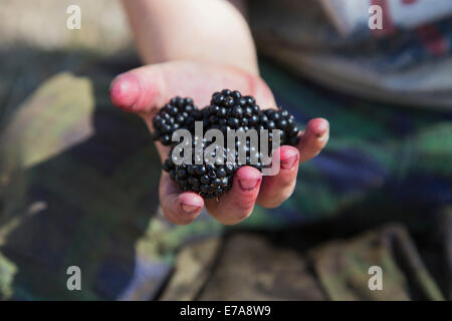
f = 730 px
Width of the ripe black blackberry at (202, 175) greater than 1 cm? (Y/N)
Y

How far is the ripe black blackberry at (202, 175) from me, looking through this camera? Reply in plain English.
In camera coordinates, the ripe black blackberry at (202, 175) has a depth of 30.2 cm.

